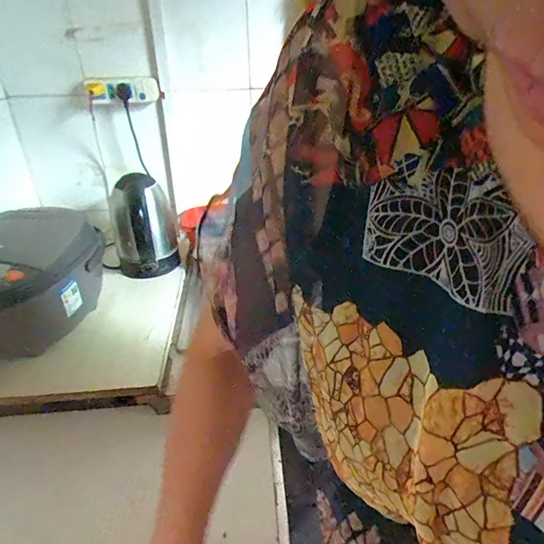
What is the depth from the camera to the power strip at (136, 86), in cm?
98.7
